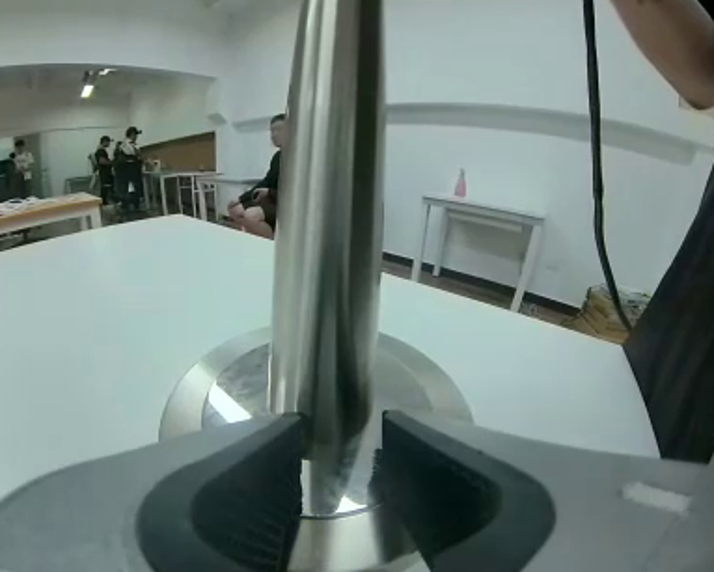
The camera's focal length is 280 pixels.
Could you estimate how far the spot at [578, 410] is from the camera? -> 0.16 meters or so.
What's farther from the viewpoint: the spot at [161, 231] or the spot at [192, 123]? -> The spot at [192, 123] lies farther out.
Give the depth of the spot at [565, 284] relative to the camera. -> Maybe 2.06 meters.
